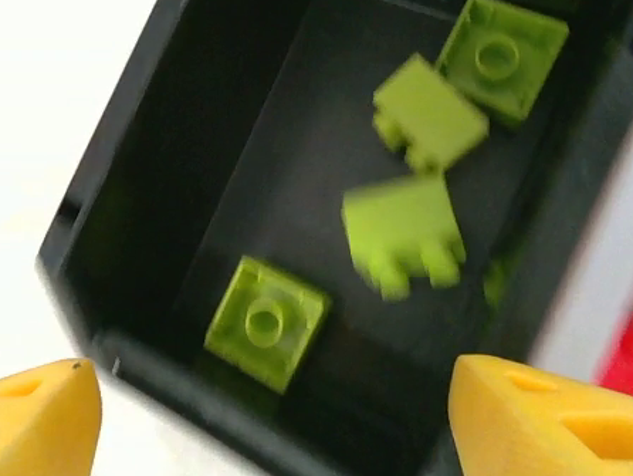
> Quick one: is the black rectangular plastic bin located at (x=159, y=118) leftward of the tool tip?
Yep
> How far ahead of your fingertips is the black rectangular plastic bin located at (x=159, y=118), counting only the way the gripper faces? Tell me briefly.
About 85 millimeters along the axis.
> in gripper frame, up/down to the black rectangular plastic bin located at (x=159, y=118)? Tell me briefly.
The black rectangular plastic bin located at (x=159, y=118) is 16 millimeters up.
